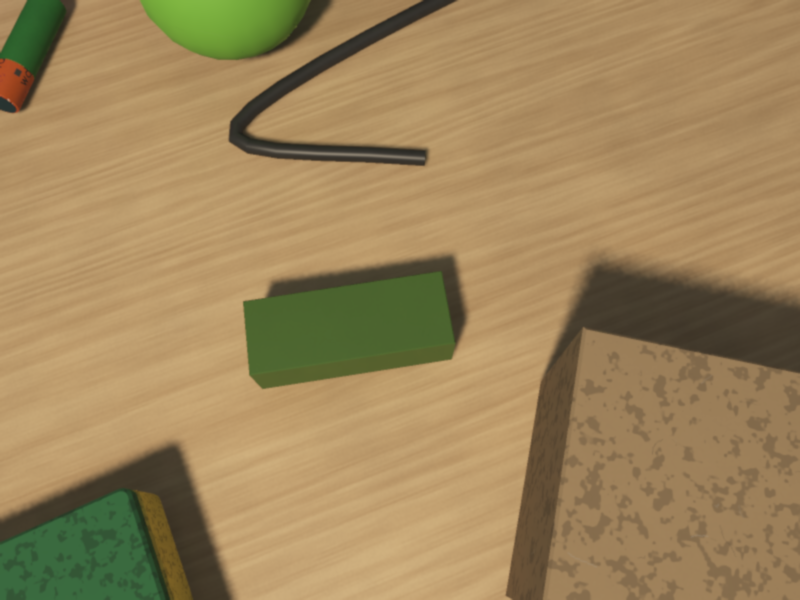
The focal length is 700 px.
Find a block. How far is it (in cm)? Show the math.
Location: (348, 330)
Edge pixels: (247, 345), (449, 314)
Size in pixels = √((449 − 247)² + (345 − 314)²) = 204 px
True size ≈ 6.6 cm
Depth = focal length × true size / size in pixels = 700 × 6.6 / 204 = 22.6 cm
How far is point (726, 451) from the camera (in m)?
0.170
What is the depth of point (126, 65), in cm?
28.9
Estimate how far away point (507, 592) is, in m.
0.217
